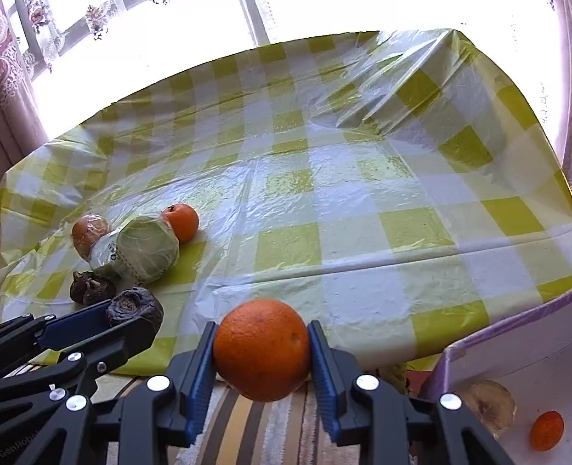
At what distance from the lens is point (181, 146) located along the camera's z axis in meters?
0.551

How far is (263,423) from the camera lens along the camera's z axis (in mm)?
139

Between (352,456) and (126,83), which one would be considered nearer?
(352,456)

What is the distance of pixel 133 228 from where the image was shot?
0.241 metres

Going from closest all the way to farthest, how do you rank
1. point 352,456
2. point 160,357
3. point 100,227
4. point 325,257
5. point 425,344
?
point 352,456, point 425,344, point 160,357, point 325,257, point 100,227

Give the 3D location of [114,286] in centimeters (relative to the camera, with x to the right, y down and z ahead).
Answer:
(-17.7, 5.2, 25.0)

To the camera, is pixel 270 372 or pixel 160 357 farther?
pixel 160 357

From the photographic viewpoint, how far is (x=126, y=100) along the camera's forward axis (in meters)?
0.599

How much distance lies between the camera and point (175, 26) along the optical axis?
1.840 feet

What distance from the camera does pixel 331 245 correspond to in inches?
9.29

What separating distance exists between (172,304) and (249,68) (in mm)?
558

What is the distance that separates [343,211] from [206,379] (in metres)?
0.214

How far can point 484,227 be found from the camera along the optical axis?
210 millimetres

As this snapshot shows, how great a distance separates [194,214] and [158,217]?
0.140ft

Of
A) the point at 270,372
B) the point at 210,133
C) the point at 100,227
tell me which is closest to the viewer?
the point at 270,372

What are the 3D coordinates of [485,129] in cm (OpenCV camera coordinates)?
(23.9, -12.8, 26.2)

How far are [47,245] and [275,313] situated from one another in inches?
20.98

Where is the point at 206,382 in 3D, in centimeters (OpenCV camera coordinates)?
(-2.6, 5.1, 8.3)

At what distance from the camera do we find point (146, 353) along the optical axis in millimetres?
186

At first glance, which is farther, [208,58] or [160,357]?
[208,58]

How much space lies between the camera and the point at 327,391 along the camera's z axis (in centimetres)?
7.5

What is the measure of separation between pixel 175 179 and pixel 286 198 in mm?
229

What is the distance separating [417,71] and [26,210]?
2.463 feet
